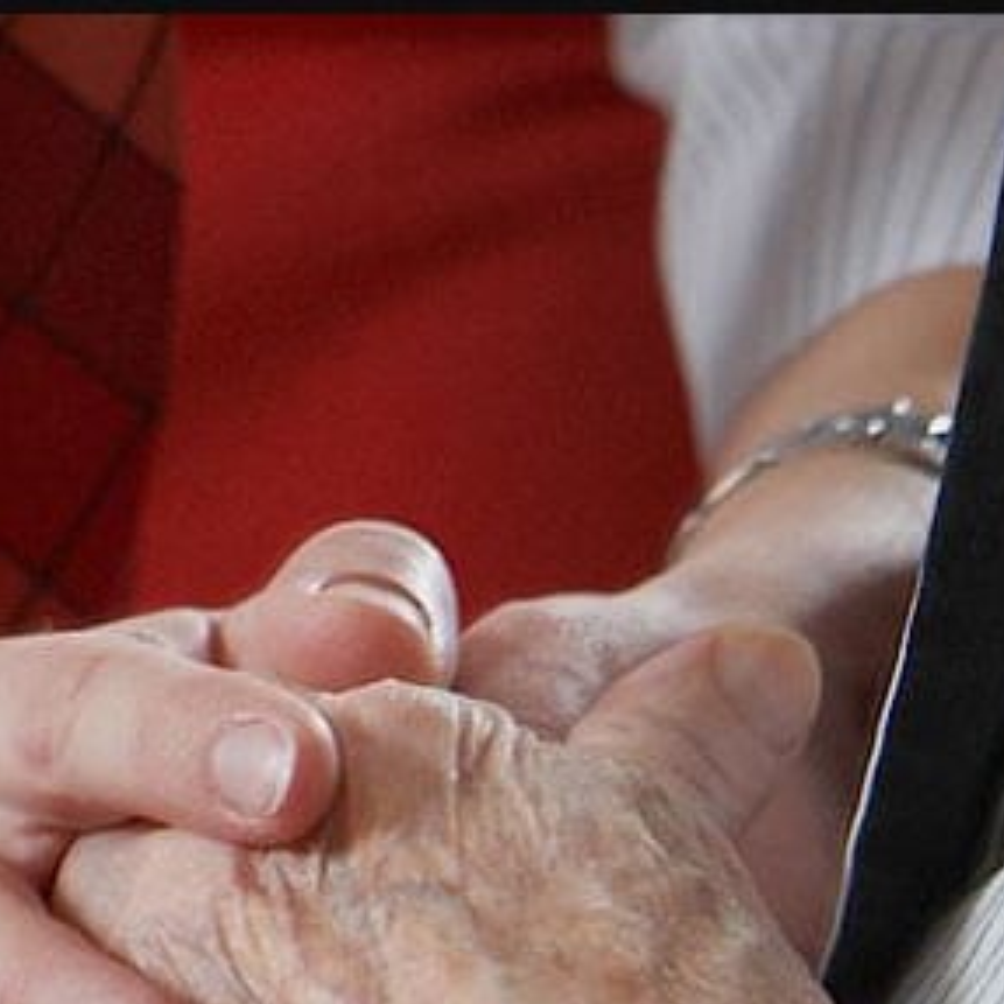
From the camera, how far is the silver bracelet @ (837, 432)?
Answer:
Roughly 1.031 m.
